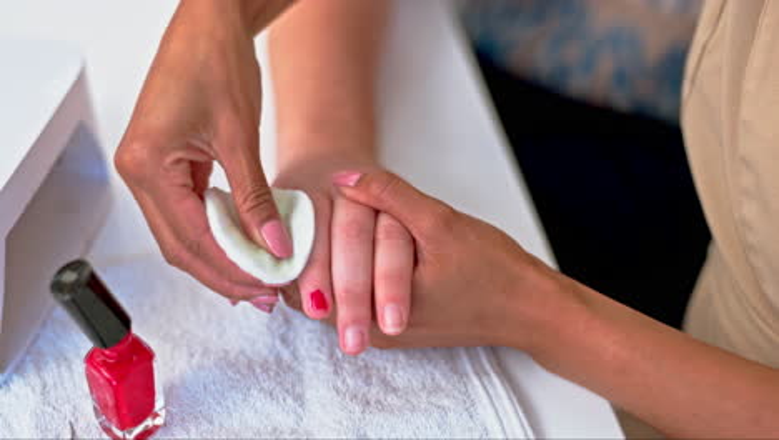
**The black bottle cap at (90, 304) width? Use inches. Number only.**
0.6

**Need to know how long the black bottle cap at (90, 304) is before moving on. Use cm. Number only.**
3.4

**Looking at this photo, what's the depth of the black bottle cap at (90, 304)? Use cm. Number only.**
44.1

